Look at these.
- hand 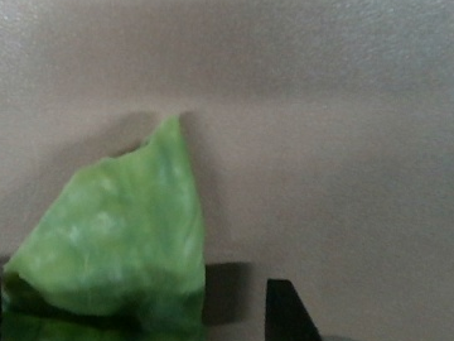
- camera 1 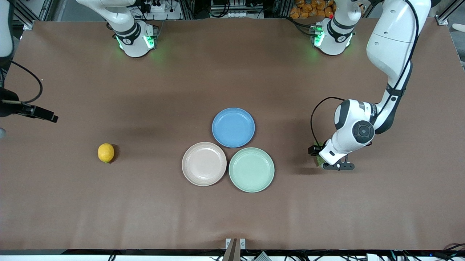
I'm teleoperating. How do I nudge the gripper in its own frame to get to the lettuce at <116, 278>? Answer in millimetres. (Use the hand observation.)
3 millimetres to the left, 21 millimetres up and 28 millimetres back in the hand's frame.

